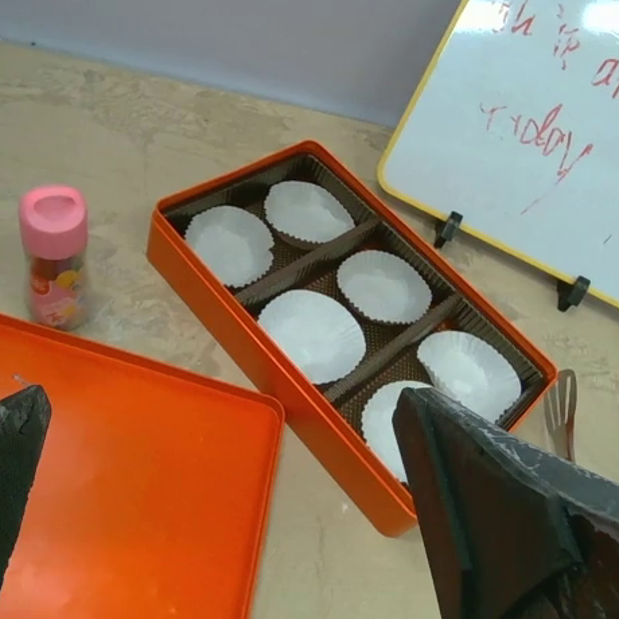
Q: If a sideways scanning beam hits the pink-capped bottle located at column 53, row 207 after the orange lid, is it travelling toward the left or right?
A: left
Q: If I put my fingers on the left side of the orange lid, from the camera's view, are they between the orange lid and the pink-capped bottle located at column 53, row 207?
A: yes
